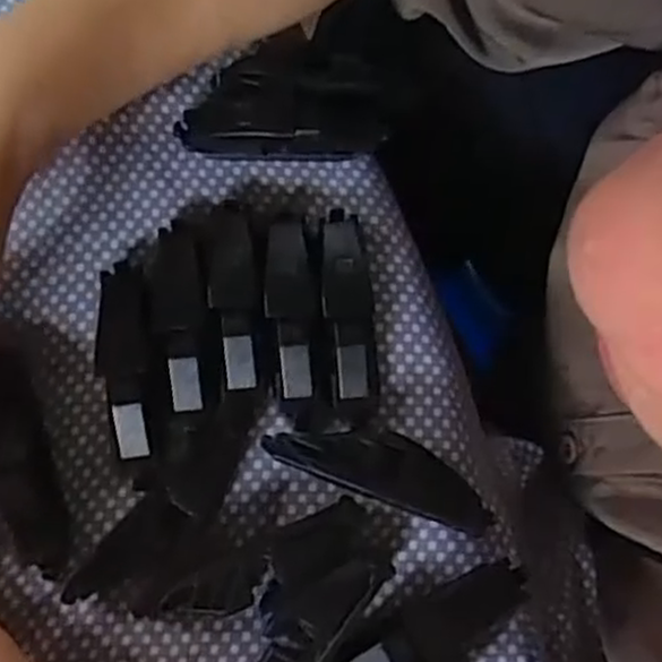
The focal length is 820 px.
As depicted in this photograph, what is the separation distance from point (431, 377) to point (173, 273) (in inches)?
4.01

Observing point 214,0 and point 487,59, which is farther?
point 487,59

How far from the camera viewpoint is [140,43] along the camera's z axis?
28.3 cm

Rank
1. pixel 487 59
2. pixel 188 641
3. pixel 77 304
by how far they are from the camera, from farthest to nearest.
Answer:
pixel 487 59
pixel 77 304
pixel 188 641

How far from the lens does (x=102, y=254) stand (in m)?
0.314

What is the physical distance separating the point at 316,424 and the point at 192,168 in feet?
0.369

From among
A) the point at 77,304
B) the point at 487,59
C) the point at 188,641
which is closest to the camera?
the point at 188,641

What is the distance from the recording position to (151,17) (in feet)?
0.920

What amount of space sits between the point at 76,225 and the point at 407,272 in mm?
129

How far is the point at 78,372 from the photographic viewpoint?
0.994 ft

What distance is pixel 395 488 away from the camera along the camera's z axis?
279 millimetres

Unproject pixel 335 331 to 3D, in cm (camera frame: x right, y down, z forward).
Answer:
(0.2, 0.0, 29.1)

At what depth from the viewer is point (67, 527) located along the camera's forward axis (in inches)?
11.27

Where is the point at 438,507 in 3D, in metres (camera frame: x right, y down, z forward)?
(0.036, 0.060, 0.279)

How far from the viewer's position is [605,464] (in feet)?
1.083

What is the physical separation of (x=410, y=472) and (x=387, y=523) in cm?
2.5

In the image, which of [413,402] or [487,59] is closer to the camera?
[413,402]

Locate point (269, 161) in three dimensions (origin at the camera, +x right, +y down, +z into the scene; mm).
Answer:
(-24, -67, 324)

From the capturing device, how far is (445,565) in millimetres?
291

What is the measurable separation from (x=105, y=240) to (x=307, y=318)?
0.290ft

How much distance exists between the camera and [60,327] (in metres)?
0.306

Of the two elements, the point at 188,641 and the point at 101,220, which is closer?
the point at 188,641

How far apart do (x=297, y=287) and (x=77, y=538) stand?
4.58 inches
